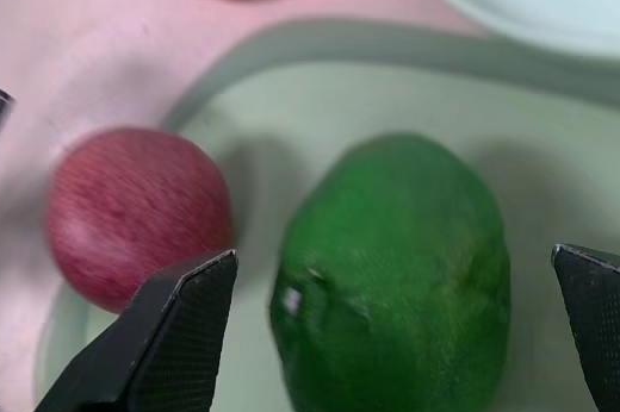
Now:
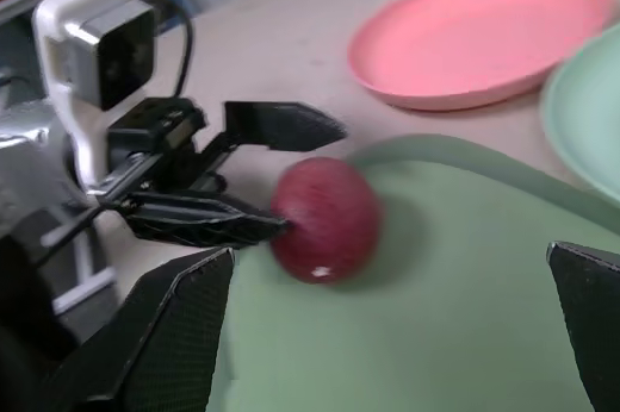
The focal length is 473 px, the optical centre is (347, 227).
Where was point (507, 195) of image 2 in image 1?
[396, 80]
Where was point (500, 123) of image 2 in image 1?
out of view
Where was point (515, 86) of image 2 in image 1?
out of view
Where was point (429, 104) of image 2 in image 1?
out of view
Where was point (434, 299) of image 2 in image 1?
hidden
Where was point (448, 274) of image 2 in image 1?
hidden
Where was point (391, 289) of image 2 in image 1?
hidden
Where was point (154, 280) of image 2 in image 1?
on the gripper
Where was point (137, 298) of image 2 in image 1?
on the gripper
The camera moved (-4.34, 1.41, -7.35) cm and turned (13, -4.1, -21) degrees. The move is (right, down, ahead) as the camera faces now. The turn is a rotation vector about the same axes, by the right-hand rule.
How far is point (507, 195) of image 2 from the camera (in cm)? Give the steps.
In image 1: (396, 80)
Lens distortion: small
Without the rotation = (396, 80) rotated by (-13, 4.1, 21) degrees = (457, 221)
Parallax in x = 457 - 507 = -50 px
Pixels from centre = 457 - 347 = 110 px
Depth = (focal length * move right - pixels from centre * move ahead) / parallax = (473 * (-4.34) - 110 * (-7.35)) / (-50) = (-2052.82 - (-808.5)) / (-50) = -1244.32 / (-50) = 24.9 cm
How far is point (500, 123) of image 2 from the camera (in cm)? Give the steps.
In image 1: out of view, so can't triangulate
Depth ≈ 29.0 cm
